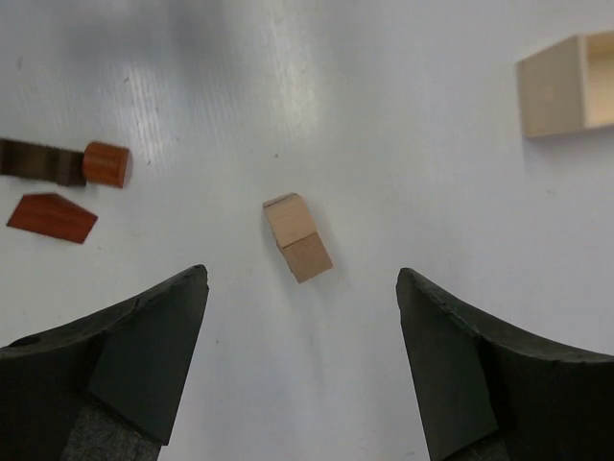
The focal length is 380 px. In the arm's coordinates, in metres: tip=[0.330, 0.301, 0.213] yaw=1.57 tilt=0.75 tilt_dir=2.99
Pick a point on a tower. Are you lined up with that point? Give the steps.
Tower: at (298, 238)
Spot straight below the gripper: (286, 229)
Offset right in the image ≈ 0.009 m
Offset up in the image ≈ -0.007 m
Image right, in the arm's axes = (cos(yaw), sin(yaw)) = (cos(1.57), sin(1.57)) = (0.001, 1.000)
Image up, in the arm's axes = (-sin(yaw), cos(yaw)) = (-1.000, 0.001)
Move = offset right × image right + offset up × image up = 0.009 × (0.001, 1.000) + (-0.007) × (-1.000, 0.001) = (0.007, 0.009) m
Goal = tip + move = (0.330, 0.301) + (0.007, 0.009) = (0.337, 0.310) m
Length of the move = √(0.007² + 0.009²) = 0.011 m
Lined up (within 0.02 m)? 0.011 < 0.02, so yes
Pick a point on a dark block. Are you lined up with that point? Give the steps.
Dark block: at (34, 159)
Spot straight below the gripper: (286, 229)
Offset right in the image ≈ -0.199 m
Offset up in the image ≈ 0.053 m
Image right, in the arm's axes = (cos(yaw), sin(yaw)) = (cos(1.57), sin(1.57)) = (0.001, 1.000)
Image up, in the arm's axes = (-sin(yaw), cos(yaw)) = (-1.000, 0.001)
Move = offset right × image right + offset up × image up = -0.199 × (0.001, 1.000) + 0.053 × (-1.000, 0.001) = (-0.053, -0.199) m
Goal = tip + move = (0.330, 0.301) + (-0.053, -0.199) = (0.277, 0.102) m
Length of the move = √((-0.053)² + (-0.199)²) = 0.206 m
Lined up (within 0.02 m)? 0.206 ≥ 0.02, so no
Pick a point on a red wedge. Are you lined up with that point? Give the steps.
Red wedge: at (53, 217)
Spot straight below the gripper: (286, 229)
Offset right in the image ≈ -0.187 m
Offset up in the image ≈ 0.006 m
Image right, in the arm's axes = (cos(yaw), sin(yaw)) = (cos(1.57), sin(1.57)) = (0.001, 1.000)
Image up, in the arm's axes = (-sin(yaw), cos(yaw)) = (-1.000, 0.001)
Move = offset right × image right + offset up × image up = -0.187 × (0.001, 1.000) + 0.006 × (-1.000, 0.001) = (-0.006, -0.187) m
Goal = tip + move = (0.330, 0.301) + (-0.006, -0.187) = (0.324, 0.114) m
Length of the move = √((-0.006)² + (-0.187)²) = 0.187 m
Lined up (within 0.02 m)? 0.187 ≥ 0.02, so no
